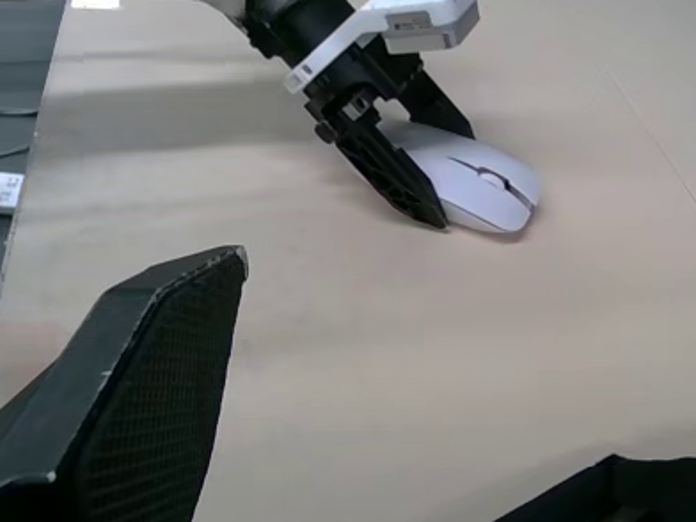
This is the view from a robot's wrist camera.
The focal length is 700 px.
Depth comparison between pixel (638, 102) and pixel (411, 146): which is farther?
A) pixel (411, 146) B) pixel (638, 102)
B) pixel (638, 102)
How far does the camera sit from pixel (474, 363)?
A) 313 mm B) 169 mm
A) 313 mm
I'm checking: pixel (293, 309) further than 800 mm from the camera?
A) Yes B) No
B) No
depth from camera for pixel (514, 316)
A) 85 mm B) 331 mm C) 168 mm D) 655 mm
B) 331 mm
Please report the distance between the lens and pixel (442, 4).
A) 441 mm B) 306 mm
B) 306 mm
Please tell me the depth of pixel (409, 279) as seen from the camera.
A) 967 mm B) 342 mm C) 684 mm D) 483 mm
B) 342 mm
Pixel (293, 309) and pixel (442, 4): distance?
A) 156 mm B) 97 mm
A) 156 mm
